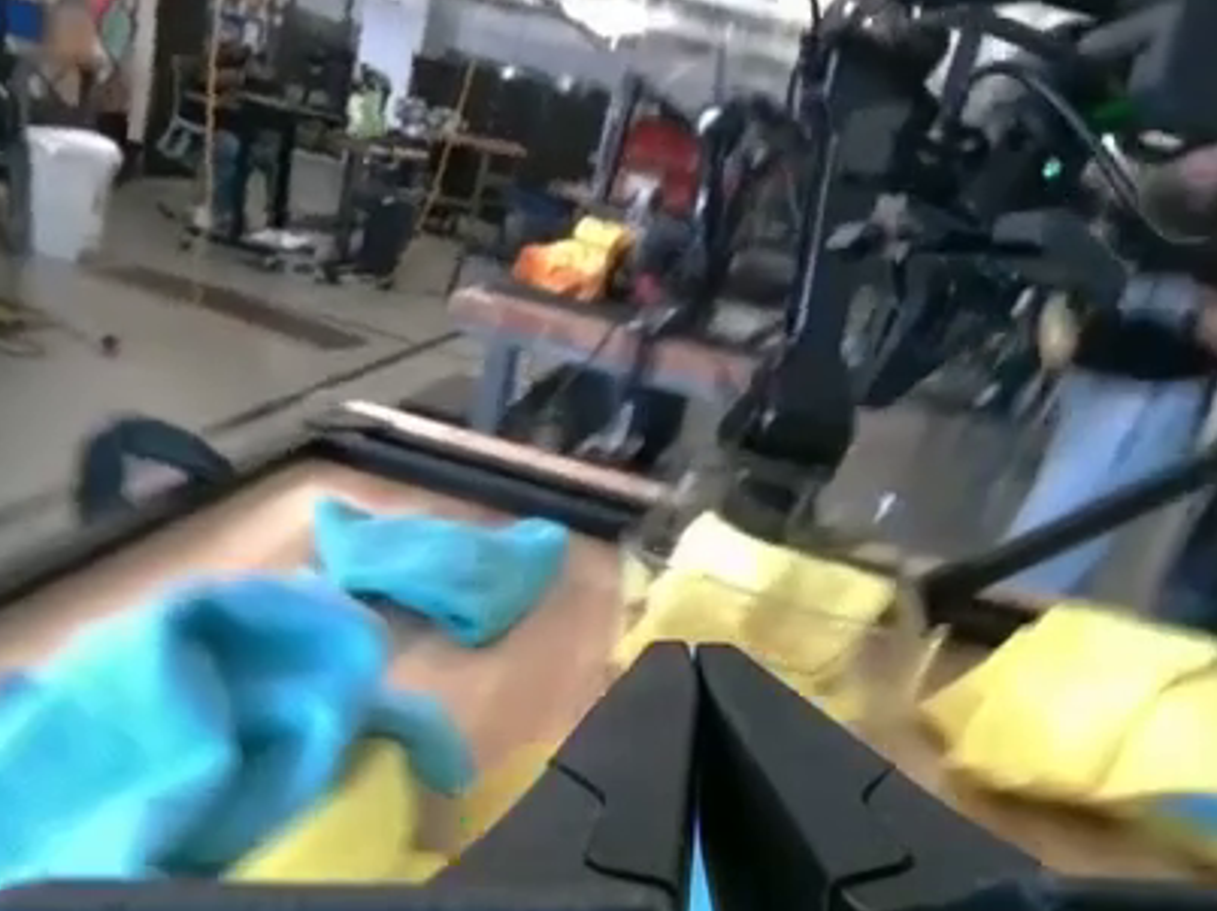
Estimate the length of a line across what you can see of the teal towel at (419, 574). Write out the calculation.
True size ~ 14.4 cm
Edge pixels: (326, 566), (549, 586)
Apparent size = sqrt((549 - 326)**2 + (586 - 566)**2) = 224 px
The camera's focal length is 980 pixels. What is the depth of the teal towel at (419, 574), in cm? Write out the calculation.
Depth = focal length * true size / apparent size = 980 * 14.4 / 224 = 63.0 cm
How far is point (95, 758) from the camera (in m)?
0.304
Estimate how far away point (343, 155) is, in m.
5.105
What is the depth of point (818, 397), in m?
0.696
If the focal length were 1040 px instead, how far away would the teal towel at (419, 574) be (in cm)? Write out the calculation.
Depth = focal length * true size / apparent size = 1040 * 14.4 / 224 = 66.9 cm
